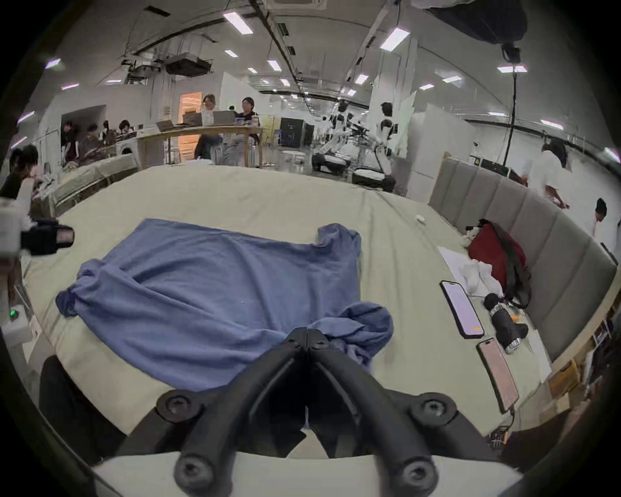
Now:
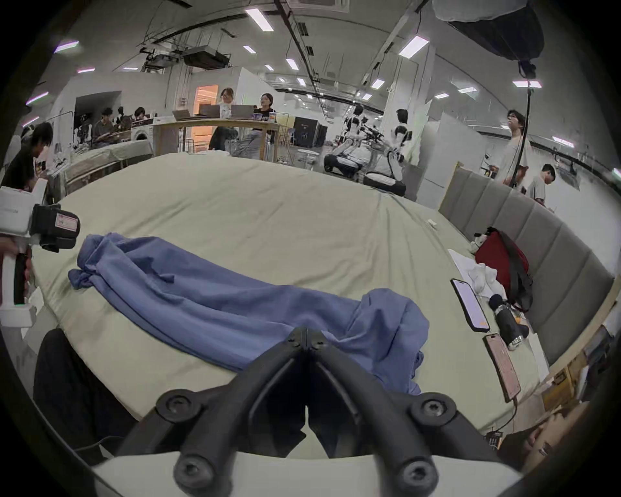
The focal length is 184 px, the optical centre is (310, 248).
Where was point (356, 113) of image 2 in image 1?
[340, 110]
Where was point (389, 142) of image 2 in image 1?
[375, 137]
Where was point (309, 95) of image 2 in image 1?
[293, 95]
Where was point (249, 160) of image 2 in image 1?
[231, 168]
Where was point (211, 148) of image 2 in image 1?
[196, 156]
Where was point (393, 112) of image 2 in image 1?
[378, 106]
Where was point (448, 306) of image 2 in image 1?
[435, 314]
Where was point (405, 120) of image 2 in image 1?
[390, 114]
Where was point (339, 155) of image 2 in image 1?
[326, 153]
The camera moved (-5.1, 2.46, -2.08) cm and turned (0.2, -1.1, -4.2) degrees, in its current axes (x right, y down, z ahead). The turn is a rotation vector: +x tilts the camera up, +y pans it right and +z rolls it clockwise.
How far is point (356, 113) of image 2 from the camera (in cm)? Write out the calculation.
Same point in image 1: (340, 110)
Lens distortion: too large to triangulate
Estimated depth ~ 291.1 cm
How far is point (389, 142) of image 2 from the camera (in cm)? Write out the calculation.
Same point in image 1: (375, 137)
Lens distortion: too large to triangulate
Estimated depth ~ 229.1 cm
